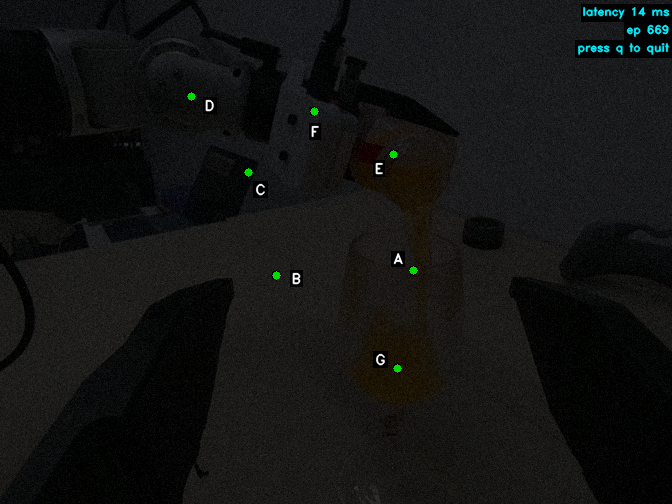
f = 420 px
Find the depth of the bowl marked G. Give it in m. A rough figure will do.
0.22m
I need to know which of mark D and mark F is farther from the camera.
mark D
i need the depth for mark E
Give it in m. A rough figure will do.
0.22m
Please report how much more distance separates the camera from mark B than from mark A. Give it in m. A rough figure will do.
0.37m
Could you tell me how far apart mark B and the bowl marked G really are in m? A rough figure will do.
0.37m
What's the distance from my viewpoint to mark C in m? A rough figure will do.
1.06m
